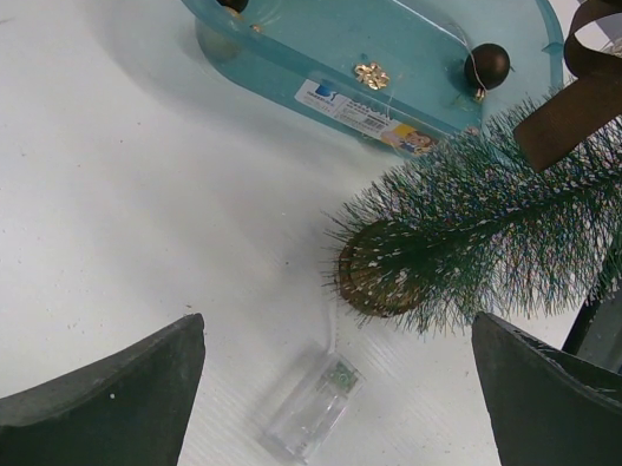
Would the brown faceted ball ornament at pixel 486,65 go between two walls 0.1 m apart?
1) Yes 2) No
1) Yes
Can you estimate how far the bow at pixel 610,85 is from the brown faceted ball ornament at pixel 486,65?
1) 0.915 m 2) 0.356 m 3) 1.468 m 4) 0.571 m
2) 0.356 m
What's the camera depth reading for the brown faceted ball ornament at pixel 486,65?
1) 0.259 m 2) 0.481 m 3) 0.139 m
2) 0.481 m
Checking: how far is the bow at pixel 610,85 from my camera right now?
1) 0.095 m 2) 0.276 m 3) 0.162 m 4) 0.469 m
3) 0.162 m
